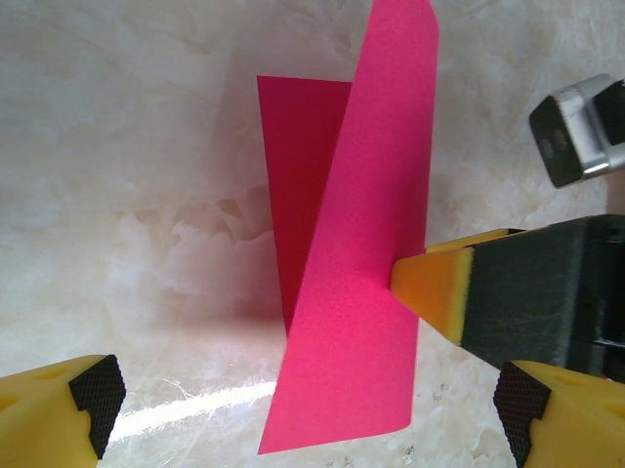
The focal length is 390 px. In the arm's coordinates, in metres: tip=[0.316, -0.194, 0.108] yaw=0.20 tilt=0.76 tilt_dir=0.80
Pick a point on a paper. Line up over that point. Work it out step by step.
Paper: pixel (350, 204)
Where the gripper would land: (175, 305)
Gap right in the picture ≈ 0.050 m
Gap up in the picture ≈ 0.045 m
Picture right, in the arm's axes = (cos(yaw), sin(yaw)) = (cos(0.20), sin(0.20)) = (0.980, 0.199)
Picture up, in the arm's axes = (-sin(yaw), cos(yaw)) = (-0.199, 0.980)
Move = gap right * picture right + gap up * picture up = 0.050 * (0.980, 0.199) + 0.045 * (-0.199, 0.980) = (0.040, 0.054) m
Goal = tip + move = (0.316, -0.194) + (0.040, 0.054) = (0.356, -0.140) m
Length of the move = sqrt(0.040^2 + 0.054^2) = 0.067 m
Lined up already (within 0.02 m)? 0.067 >= 0.02, so no
